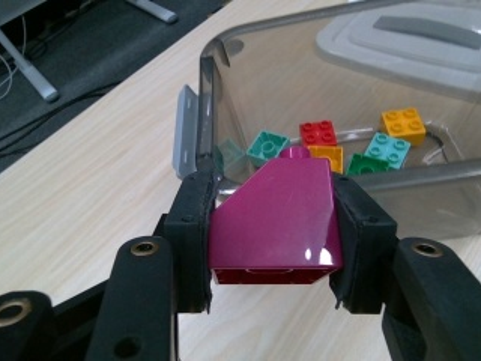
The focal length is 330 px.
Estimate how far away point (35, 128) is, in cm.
143.9
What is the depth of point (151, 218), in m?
0.325
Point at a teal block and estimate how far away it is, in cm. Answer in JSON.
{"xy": [269, 145], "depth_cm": 31.9}
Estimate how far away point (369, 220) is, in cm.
7.5
